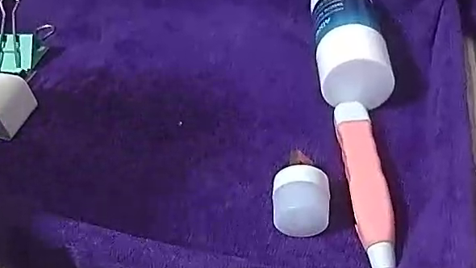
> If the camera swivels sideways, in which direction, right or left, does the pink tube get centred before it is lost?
right
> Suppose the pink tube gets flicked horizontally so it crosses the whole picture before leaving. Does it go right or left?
left
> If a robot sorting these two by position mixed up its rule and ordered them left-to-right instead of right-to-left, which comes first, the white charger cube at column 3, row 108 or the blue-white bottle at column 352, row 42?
the white charger cube
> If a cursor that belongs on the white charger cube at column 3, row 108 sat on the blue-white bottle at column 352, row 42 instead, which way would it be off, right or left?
right
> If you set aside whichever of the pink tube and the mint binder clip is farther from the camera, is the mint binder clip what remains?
no
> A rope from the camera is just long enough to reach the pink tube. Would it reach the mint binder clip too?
no
